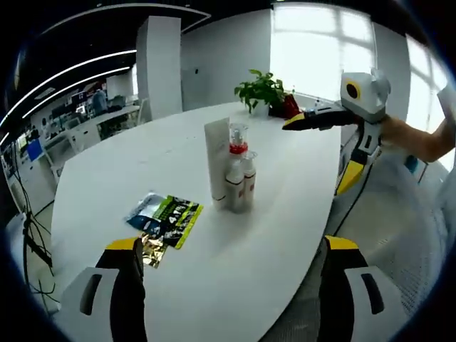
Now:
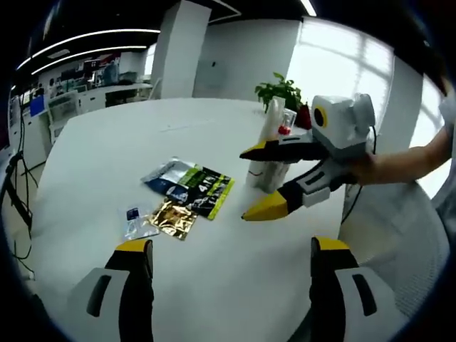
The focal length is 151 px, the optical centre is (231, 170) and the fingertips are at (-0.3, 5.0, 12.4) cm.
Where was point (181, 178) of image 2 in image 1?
[155, 212]
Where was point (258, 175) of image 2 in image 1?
[220, 199]
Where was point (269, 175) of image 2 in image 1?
[231, 197]
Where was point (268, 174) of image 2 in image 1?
[230, 196]
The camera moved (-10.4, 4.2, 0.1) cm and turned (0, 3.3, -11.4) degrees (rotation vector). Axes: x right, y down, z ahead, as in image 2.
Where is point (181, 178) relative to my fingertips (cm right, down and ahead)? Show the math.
Match in image 1: (155, 212)
Lens distortion: too large to triangulate
Estimated depth ≈ 29.0 cm
Right of the camera ≈ -10.0 cm
Down from the camera ≈ 1.6 cm
Offset = (right, down, depth) − fingertips = (-10.0, 1.6, 29.0) − (-0.3, 5.0, 12.4) = (-9.7, -3.4, 16.6) cm
Between the fingers? no
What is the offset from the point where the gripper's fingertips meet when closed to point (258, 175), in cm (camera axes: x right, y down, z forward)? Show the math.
Match in image 1: (220, 199)
Lens distortion: small
Without the rotation = (220, 199) rotated by (0, -3.3, 11.4) degrees = (206, 196)
Disparity in x = 206 − 258 = -52 px
Pixels from centre = 206 − 231 = -25 px
Depth = (focal length × move right − pixels from centre × move ahead) / disparity = (151 × (-10.4) − (-25) × 0.1) / (-52) = (-1570.4 − (-2.5)) / (-52) = -1567.9 / (-52) = 30.2 cm
Right of the camera = (x − centre x) × depth / focal length = (258 − 231) × 30.2 / 151 = 5.4 cm
Down from the camera = (y − centre y) × depth / focal length = (175 − 170) × 30.2 / 151 = 1.0 cm
Offset = (right, down, depth) − fingertips = (5.4, 1.0, 30.2) − (-0.3, 5.0, 12.4) = (5.7, -4.0, 17.8) cm
Between the fingers? no
